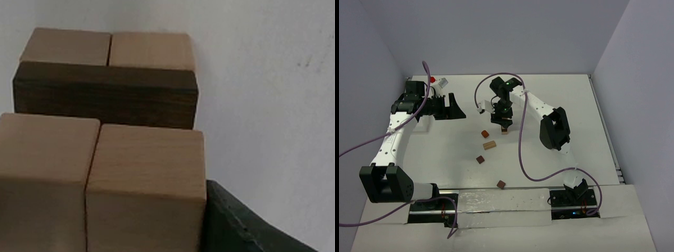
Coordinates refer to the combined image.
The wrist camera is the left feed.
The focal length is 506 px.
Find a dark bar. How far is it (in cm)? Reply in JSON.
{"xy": [104, 94], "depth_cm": 16.4}
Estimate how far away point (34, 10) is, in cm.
19.5
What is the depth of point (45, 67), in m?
0.170
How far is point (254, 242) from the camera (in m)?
0.094
